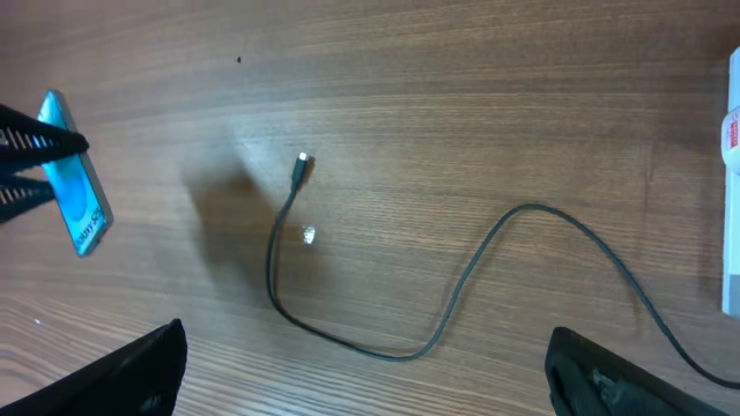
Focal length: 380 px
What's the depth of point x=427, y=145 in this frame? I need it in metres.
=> I'd estimate 0.363 m.
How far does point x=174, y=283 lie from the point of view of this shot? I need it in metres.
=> 0.442 m from the camera.
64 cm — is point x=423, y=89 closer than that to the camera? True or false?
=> True
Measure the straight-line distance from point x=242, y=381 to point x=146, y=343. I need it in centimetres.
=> It comes to 36.1 cm.
